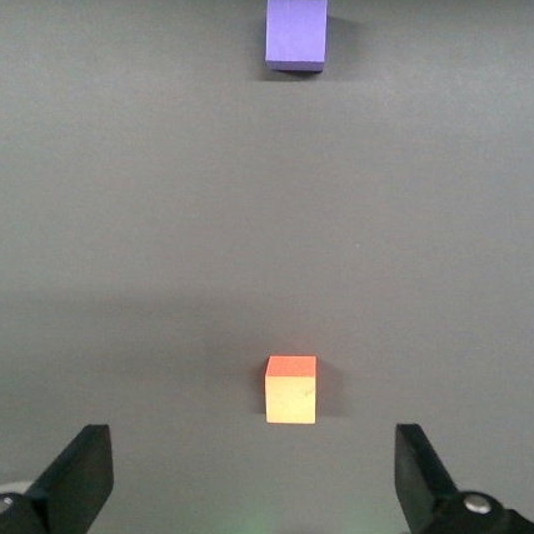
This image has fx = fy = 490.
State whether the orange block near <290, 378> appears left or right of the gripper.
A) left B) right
B)
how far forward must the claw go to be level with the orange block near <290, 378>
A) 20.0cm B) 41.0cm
B)
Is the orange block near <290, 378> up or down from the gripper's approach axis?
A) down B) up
A)
